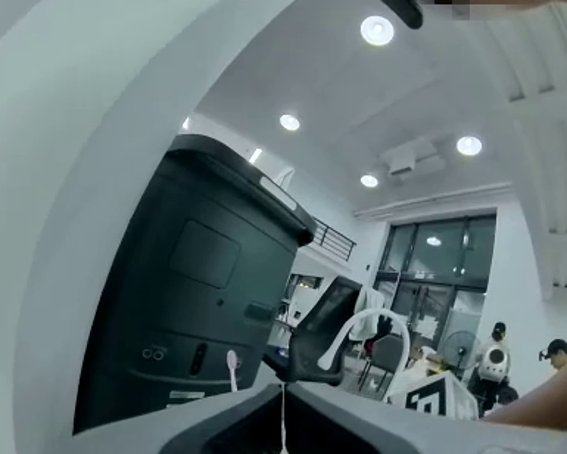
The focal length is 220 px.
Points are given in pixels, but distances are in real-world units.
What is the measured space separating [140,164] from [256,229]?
13.31 inches

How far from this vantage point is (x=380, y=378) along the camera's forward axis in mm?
2725

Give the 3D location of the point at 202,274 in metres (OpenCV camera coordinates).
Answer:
(-0.186, 0.105, 0.481)

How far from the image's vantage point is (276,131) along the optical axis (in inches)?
242.72

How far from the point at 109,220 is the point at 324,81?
529.6 centimetres

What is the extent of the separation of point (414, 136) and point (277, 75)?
10.776ft

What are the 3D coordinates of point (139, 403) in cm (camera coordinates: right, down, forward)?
(-33.5, 37.9, 34.7)

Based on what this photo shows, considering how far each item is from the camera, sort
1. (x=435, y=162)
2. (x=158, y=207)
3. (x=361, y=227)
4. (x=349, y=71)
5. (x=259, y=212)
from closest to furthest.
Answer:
(x=158, y=207) → (x=259, y=212) → (x=349, y=71) → (x=435, y=162) → (x=361, y=227)

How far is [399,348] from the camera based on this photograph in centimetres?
225.8

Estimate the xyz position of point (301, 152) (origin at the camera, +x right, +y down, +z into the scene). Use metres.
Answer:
(0.507, -2.189, 6.538)

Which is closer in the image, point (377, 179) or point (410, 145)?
point (410, 145)

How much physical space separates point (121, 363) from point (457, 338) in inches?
216.77

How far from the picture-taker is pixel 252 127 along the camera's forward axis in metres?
6.132

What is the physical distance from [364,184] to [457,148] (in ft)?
9.339

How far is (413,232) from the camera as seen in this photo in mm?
6325

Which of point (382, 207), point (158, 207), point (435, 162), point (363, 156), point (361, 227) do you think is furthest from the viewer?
point (361, 227)

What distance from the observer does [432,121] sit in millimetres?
4152

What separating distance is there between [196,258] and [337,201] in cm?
733.3

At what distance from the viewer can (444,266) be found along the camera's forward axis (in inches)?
195.58

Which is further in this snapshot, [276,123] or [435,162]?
[276,123]

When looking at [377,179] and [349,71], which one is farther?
[377,179]

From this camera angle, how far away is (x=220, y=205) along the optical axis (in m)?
0.517

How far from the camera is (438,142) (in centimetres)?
445.1
